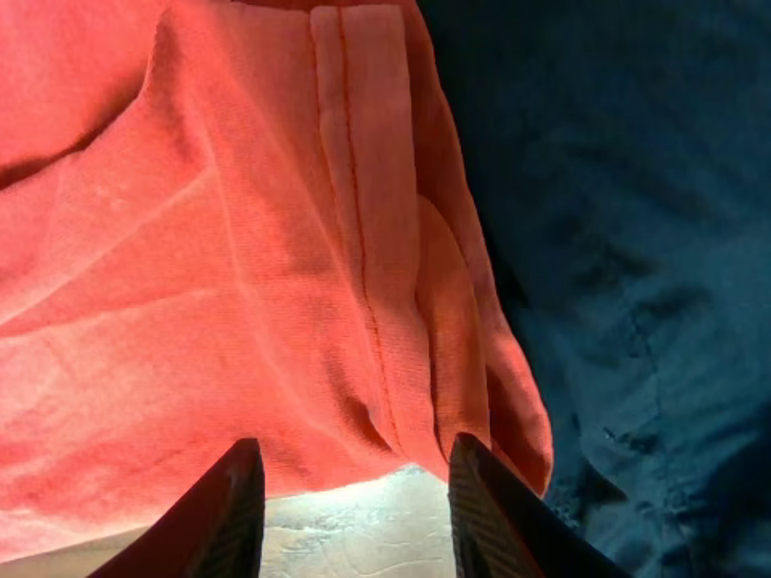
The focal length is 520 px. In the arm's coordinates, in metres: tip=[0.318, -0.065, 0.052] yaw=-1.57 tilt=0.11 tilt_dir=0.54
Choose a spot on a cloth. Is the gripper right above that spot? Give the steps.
Cloth: pixel (664, 119)
Going straight down, the gripper lands at: (362, 375)
Gap right in the picture ≈ 0.063 m
Gap up in the picture ≈ 0.062 m
Picture right, in the arm's axes = (cos(yaw), sin(yaw)) = (cos(-1.57), sin(-1.57)) = (0.001, -1.000)
Picture up, in the arm's axes = (-sin(yaw), cos(yaw)) = (1.000, 0.001)
Move = gap right · picture right + gap up · picture up = 0.063 · (0.001, -1.000) + 0.062 · (1.000, 0.001) = (0.062, -0.063) m
New position = tip + move = (0.318, -0.065) + (0.062, -0.063) = (0.380, -0.128) m
Distance to move = √(0.062² + (-0.063)²) = 0.088 m
Lined up (within 0.02 m)? 0.088 ≥ 0.02, so no
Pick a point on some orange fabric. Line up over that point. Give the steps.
Orange fabric: pixel (167, 267)
Going straight down, the gripper lands at: (362, 375)
Gap right in the picture ≈ -0.054 m
Gap up in the picture ≈ 0.022 m
Picture right, in the arm's axes = (cos(yaw), sin(yaw)) = (cos(-1.57), sin(-1.57)) = (0.001, -1.000)
Picture up, in the arm's axes = (-sin(yaw), cos(yaw)) = (1.000, 0.001)
Move = gap right · picture right + gap up · picture up = -0.054 · (0.001, -1.000) + 0.022 · (1.000, 0.001) = (0.022, 0.054) m
New position = tip + move = (0.318, -0.065) + (0.022, 0.054) = (0.340, -0.011) m
Distance to move = √(0.022² + 0.054²) = 0.058 m
Lined up before the move (within 0.02 m)? 0.058 ≥ 0.02, so no
